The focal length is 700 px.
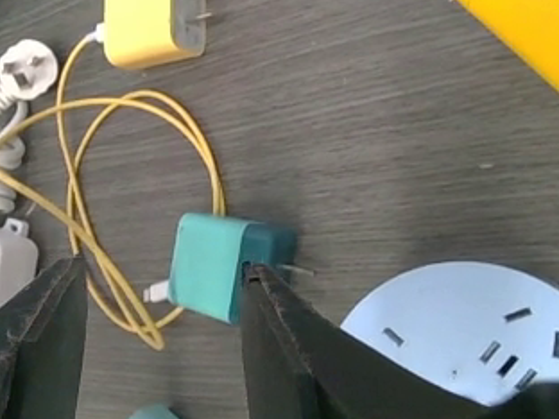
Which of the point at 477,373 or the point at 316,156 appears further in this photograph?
the point at 316,156

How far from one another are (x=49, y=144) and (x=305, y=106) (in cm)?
16.6

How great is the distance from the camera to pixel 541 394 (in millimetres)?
37

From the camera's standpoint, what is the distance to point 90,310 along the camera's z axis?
1.189 ft

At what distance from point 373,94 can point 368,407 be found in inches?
8.73

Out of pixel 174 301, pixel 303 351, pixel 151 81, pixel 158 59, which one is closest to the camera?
pixel 303 351

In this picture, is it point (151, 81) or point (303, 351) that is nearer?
point (303, 351)

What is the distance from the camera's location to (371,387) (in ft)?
0.27

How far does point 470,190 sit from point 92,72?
0.692ft

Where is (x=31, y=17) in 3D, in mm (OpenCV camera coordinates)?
(-148, -116, 402)

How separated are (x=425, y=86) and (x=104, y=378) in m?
0.21

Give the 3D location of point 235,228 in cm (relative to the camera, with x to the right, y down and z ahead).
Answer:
(-1.8, 0.8, 28.3)

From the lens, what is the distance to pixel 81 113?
0.38 meters

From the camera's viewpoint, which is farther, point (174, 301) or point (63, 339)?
point (174, 301)

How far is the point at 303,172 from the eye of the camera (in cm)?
30.0

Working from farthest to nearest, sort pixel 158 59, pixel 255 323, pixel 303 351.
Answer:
pixel 158 59 → pixel 255 323 → pixel 303 351

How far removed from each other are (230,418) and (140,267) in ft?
0.28

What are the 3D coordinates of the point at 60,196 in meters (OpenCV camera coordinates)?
(-0.123, -0.007, 0.381)

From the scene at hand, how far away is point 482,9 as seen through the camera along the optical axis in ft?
0.67

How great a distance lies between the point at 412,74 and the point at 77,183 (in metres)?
0.19

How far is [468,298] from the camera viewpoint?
9.18 inches

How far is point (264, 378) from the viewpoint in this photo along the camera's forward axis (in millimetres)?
109

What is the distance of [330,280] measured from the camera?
0.955ft
